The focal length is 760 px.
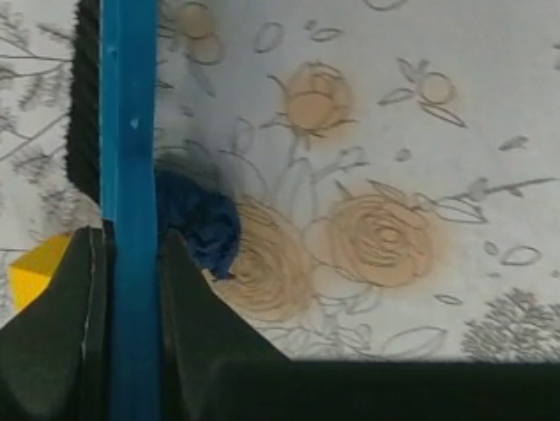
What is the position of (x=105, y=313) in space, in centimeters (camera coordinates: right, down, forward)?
(-2.3, 1.3, 9.8)

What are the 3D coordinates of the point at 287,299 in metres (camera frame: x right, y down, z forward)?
(0.001, 0.025, 0.225)

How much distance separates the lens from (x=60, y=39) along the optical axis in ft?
0.72

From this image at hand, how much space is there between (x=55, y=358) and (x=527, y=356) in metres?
0.15

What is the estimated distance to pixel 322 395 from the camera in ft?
0.12

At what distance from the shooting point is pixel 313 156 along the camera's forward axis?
20.1 cm

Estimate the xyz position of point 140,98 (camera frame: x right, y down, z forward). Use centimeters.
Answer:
(-2.3, -1.9, 12.4)

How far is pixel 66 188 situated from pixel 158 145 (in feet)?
0.14

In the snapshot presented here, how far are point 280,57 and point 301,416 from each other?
0.540 feet

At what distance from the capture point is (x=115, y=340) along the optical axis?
9.8 cm

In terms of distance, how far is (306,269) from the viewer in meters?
0.22

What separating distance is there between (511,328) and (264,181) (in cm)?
7.1

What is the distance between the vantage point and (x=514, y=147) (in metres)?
0.18

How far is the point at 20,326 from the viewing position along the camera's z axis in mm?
90

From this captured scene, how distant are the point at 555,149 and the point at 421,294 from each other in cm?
5.1

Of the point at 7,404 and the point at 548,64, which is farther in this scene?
the point at 548,64

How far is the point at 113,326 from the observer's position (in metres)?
0.10

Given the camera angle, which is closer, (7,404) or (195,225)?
(7,404)

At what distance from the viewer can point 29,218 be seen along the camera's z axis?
25.9cm

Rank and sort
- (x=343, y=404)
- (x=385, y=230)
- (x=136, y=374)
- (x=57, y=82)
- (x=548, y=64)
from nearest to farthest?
(x=343, y=404) < (x=136, y=374) < (x=548, y=64) < (x=385, y=230) < (x=57, y=82)

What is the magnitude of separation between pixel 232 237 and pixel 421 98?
0.07 metres

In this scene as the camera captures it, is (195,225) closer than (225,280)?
Yes

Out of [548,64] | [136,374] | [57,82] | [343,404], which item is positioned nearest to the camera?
[343,404]
